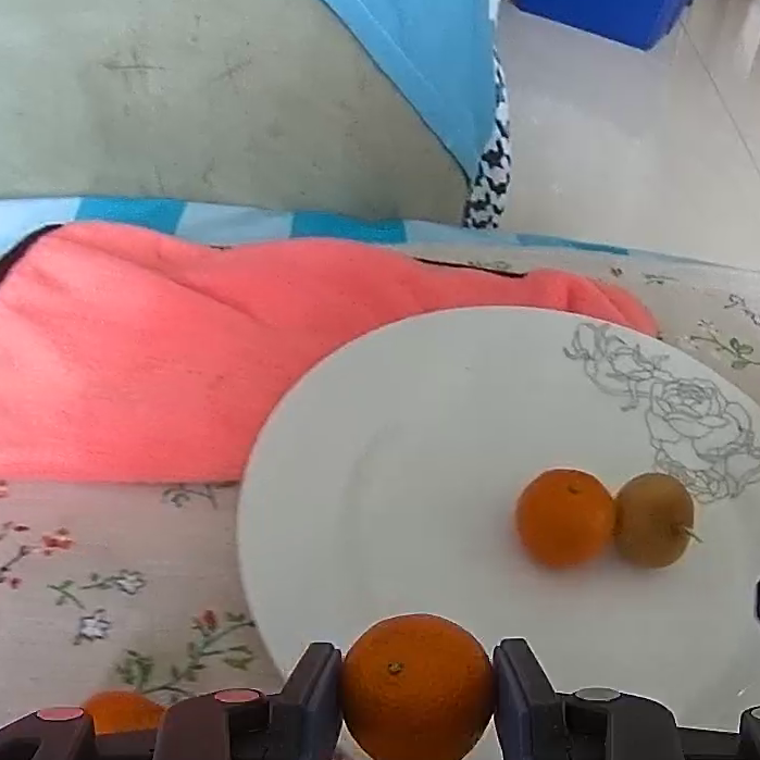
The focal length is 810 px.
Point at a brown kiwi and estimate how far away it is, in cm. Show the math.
Position in the image: (655, 520)
Opposite edges: (652, 569), (656, 473)
Size in pixels = √((656 − 652)² + (569 − 473)²) = 96 px
Physical size ≈ 3.0 cm
Distance from the camera = focal length × physical size ÷ size in pixels = 810 × 3.0 ÷ 96 = 25.3 cm
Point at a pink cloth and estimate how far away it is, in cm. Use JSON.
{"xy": [163, 368], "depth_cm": 26.2}
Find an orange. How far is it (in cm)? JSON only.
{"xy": [419, 694], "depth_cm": 14.0}
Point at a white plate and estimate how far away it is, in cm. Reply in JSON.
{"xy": [402, 422], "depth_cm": 27.8}
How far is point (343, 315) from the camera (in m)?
0.298
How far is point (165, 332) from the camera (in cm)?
27.0
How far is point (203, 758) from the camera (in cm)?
8.8
